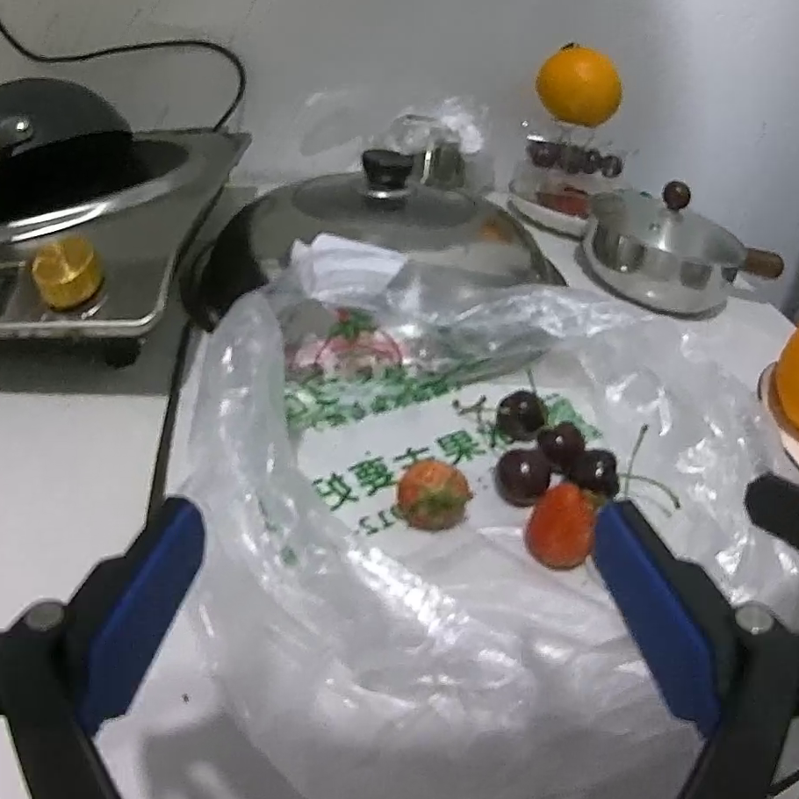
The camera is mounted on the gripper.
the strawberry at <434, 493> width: 3.2cm
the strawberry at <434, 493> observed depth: 23.1cm
